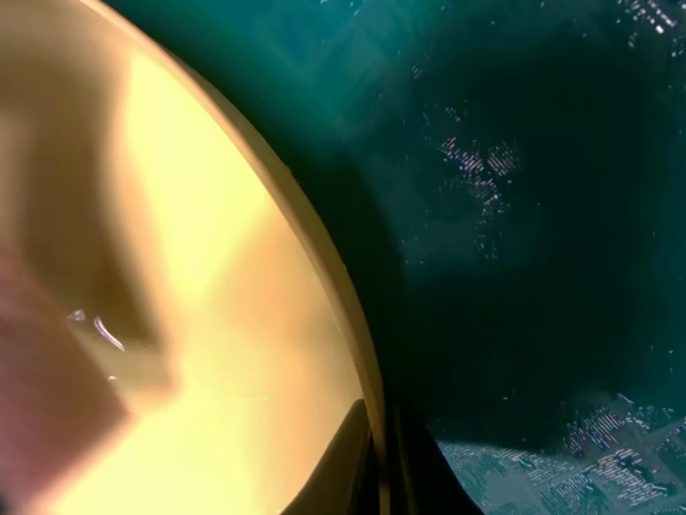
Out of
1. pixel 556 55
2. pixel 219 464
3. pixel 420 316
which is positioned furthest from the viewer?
pixel 219 464

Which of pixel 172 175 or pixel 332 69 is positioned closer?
pixel 332 69

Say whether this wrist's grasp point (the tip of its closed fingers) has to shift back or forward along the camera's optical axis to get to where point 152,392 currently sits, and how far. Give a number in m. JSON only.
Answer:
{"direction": "forward", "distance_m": 0.034}

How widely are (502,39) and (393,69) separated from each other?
0.018m

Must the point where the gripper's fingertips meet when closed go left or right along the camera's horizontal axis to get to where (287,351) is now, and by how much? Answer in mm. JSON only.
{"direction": "left", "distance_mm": 20}

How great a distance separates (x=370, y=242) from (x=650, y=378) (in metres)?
0.056

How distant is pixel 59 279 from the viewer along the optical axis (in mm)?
130

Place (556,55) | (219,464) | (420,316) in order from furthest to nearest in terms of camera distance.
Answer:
(219,464) > (420,316) > (556,55)

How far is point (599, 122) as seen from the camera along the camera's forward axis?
0.225ft

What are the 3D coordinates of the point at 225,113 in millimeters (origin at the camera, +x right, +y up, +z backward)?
(-23, 29, -94)

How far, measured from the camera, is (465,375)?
91 millimetres

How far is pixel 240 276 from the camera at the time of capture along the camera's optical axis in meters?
0.105

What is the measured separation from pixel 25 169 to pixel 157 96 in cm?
5.0

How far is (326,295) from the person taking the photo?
9.5cm

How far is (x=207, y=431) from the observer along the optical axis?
0.123 metres

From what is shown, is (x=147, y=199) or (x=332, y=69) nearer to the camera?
(x=332, y=69)

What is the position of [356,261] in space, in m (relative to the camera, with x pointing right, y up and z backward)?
(0.003, -0.001, -0.094)

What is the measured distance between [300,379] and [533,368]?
50mm

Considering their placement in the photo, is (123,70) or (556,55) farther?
(123,70)

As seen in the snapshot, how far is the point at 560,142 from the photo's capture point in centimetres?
7.2

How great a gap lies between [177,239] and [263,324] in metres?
0.028

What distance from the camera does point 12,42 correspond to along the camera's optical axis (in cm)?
11.2

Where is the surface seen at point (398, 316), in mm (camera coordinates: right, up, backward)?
(11, -12, -93)

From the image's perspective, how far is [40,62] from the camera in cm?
11.1

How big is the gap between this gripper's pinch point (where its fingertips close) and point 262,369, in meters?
0.032

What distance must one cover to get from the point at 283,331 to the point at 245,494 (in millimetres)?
51

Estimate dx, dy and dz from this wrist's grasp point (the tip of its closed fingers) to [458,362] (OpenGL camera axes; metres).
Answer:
(0.015, 0.014, 0.004)
